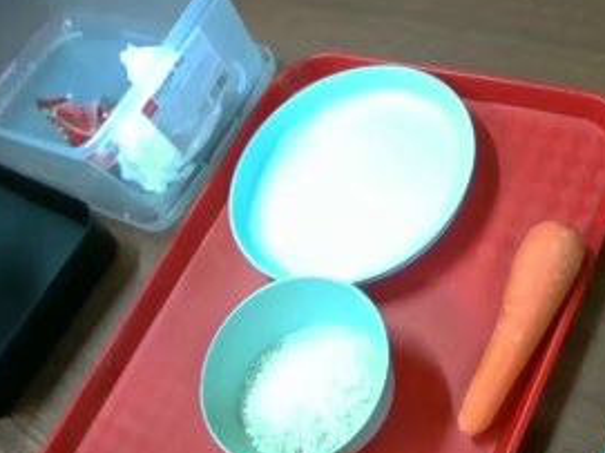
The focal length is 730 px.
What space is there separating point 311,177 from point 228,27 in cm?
13.7

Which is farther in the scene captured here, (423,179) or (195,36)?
(195,36)

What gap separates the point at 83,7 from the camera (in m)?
0.738

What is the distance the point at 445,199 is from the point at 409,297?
0.070 metres

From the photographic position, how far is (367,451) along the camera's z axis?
0.418m

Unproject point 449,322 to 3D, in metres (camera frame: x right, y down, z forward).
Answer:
(0.092, 0.059, 0.437)

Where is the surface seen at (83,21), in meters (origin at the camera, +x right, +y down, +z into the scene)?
(-0.213, -0.203, 0.763)

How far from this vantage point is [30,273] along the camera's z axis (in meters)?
0.626

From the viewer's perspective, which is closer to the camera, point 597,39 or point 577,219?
point 577,219

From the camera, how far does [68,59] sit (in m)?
0.768

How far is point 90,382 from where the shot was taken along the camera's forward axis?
52.3 centimetres

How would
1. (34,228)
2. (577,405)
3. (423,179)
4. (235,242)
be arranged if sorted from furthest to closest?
(34,228)
(235,242)
(423,179)
(577,405)

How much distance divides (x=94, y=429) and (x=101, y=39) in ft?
1.348

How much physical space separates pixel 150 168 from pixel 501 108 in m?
0.258

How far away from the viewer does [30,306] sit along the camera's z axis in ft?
1.812

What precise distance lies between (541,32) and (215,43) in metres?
0.245

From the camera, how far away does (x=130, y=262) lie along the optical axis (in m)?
0.586

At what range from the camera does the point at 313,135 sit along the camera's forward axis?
56.2 centimetres

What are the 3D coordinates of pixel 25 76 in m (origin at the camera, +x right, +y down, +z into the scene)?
(-0.275, -0.150, 0.780)

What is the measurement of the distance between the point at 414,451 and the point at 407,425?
0.66 inches

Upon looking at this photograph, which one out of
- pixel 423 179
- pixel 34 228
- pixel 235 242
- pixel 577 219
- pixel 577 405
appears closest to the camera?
pixel 577 405

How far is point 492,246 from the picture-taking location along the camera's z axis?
1.479ft
